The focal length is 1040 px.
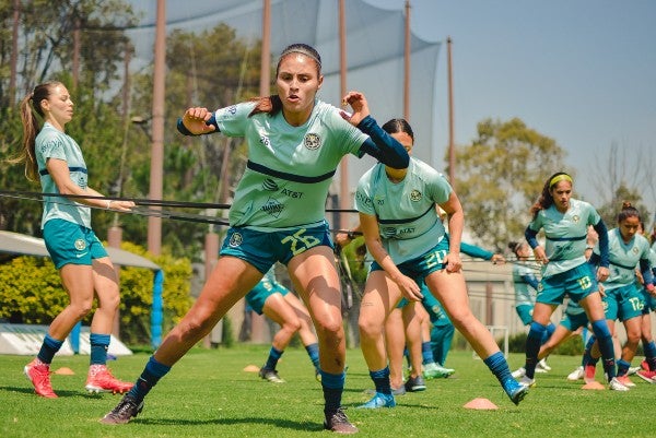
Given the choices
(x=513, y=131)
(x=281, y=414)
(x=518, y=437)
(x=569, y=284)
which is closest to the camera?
(x=518, y=437)

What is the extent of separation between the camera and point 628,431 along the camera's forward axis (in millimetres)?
6266

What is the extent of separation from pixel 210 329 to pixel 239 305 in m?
21.7

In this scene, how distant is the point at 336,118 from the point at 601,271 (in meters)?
5.68

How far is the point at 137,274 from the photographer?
21953 millimetres

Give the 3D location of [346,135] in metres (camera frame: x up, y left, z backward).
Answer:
(0.46, -0.10, -5.78)

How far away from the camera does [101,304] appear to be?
26.5 feet

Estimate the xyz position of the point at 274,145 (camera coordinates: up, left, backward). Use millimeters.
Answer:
(407, 295, -5805)

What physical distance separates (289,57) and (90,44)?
25.4 meters

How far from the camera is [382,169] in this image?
7.78 metres

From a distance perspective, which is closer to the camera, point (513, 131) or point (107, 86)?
point (107, 86)

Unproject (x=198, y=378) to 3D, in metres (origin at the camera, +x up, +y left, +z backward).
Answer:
(-1.78, 1.45, -11.66)

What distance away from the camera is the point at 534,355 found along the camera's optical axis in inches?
423

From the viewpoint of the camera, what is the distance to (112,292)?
8086mm

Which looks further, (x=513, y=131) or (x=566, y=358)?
(x=513, y=131)

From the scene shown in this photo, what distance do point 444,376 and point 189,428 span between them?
23.9 ft

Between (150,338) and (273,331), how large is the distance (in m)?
5.91

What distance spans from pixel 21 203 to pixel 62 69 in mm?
4738

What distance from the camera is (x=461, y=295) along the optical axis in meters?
7.54

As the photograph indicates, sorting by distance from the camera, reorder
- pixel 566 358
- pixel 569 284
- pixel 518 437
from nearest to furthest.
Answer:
1. pixel 518 437
2. pixel 569 284
3. pixel 566 358

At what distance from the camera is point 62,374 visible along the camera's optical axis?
1095cm

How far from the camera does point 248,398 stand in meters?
8.49

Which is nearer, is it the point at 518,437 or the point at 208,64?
the point at 518,437
